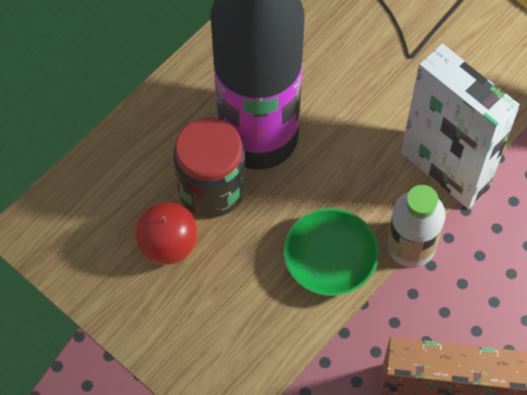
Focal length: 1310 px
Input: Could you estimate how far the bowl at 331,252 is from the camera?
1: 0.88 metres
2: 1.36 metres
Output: 2
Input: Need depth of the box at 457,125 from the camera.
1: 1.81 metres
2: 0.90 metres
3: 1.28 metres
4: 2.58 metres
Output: 3
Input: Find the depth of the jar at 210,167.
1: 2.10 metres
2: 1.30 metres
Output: 2
